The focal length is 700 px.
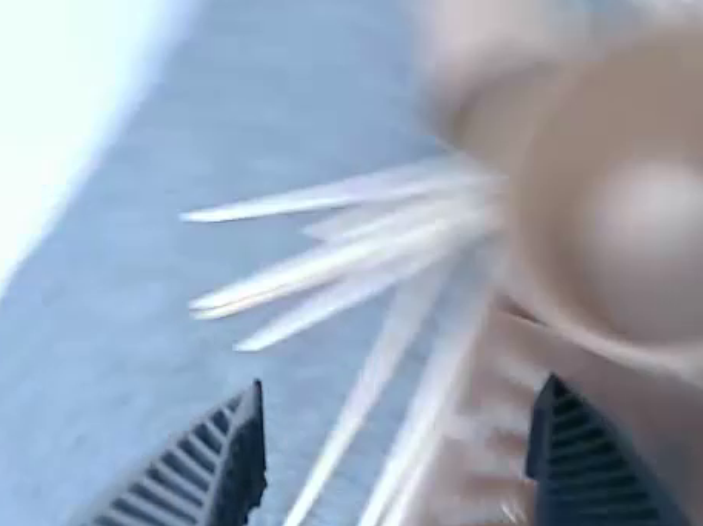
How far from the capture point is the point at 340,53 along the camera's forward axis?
39.6 centimetres

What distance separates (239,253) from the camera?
38.4 centimetres

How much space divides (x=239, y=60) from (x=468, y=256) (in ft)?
0.602

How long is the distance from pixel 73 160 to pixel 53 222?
41 millimetres

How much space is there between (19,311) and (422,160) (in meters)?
0.258

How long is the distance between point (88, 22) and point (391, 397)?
0.319 metres

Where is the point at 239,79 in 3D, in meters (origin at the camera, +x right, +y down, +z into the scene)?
(-0.066, -0.108, 0.413)

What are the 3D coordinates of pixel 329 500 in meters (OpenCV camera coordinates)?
(-0.010, 0.113, 0.330)

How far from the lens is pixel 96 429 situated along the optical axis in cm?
38.2

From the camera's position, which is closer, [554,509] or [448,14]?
[554,509]

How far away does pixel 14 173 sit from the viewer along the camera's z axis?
45.5cm

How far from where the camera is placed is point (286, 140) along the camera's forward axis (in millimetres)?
393

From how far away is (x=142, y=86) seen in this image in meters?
0.434

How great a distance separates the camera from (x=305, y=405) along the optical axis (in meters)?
0.348

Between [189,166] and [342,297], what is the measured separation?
0.416ft

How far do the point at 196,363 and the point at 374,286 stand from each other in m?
0.106

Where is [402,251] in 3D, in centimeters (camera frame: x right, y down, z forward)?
(2.6, -0.6, 35.8)

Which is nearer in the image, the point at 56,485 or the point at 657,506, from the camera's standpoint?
the point at 657,506

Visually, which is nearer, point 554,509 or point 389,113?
point 554,509

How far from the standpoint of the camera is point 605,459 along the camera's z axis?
0.101m

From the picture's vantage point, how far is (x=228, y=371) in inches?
14.45
